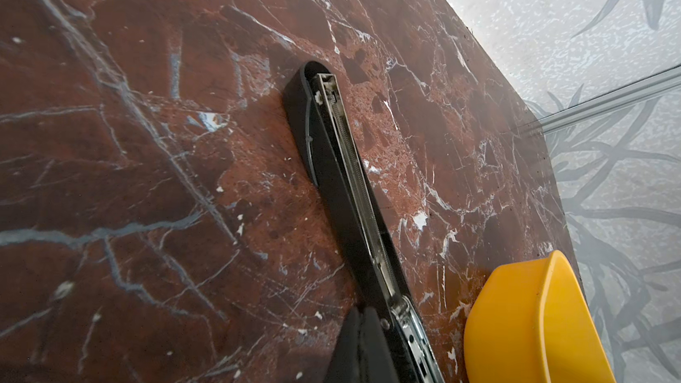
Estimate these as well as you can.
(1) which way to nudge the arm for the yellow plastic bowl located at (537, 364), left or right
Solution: right
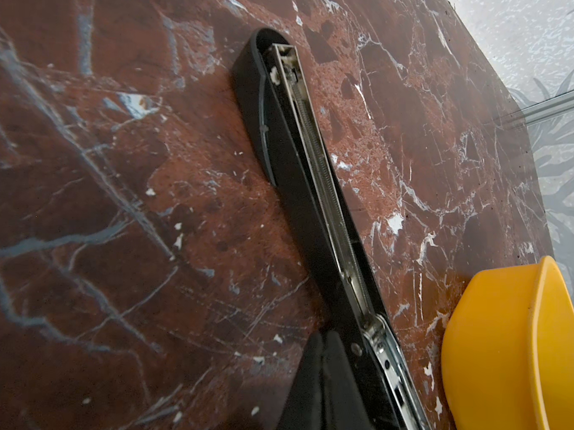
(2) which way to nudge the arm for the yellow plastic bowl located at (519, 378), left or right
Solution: right
